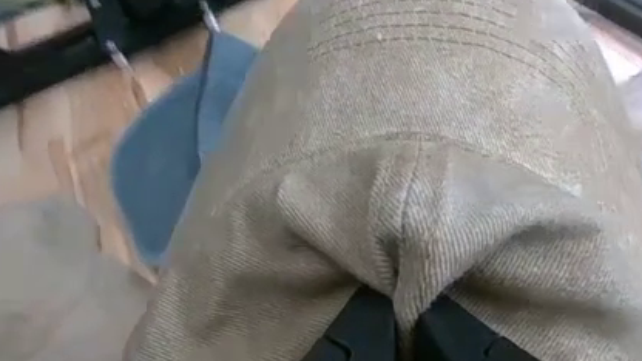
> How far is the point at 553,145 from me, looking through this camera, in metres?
It's roughly 0.109 metres from the lens.
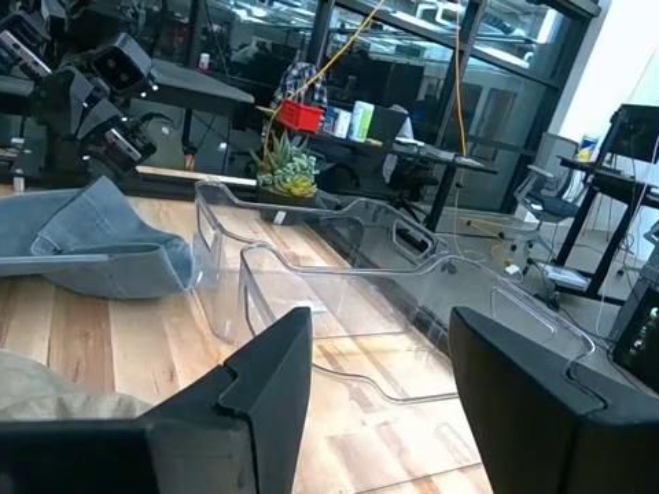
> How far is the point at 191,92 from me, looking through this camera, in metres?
It's roughly 1.093 metres from the lens.
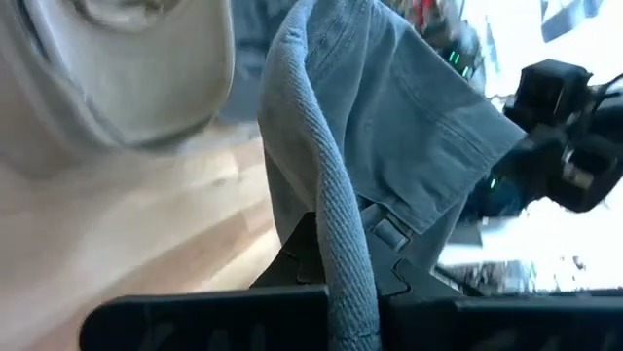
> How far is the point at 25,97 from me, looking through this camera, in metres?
It's roughly 0.186 metres from the lens.
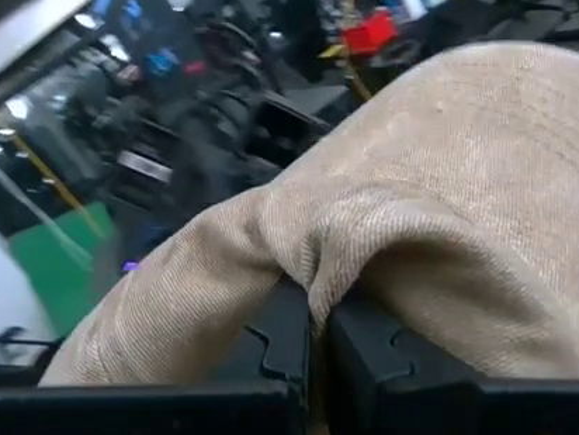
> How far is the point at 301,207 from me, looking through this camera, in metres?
It's roughly 0.098 metres from the lens.
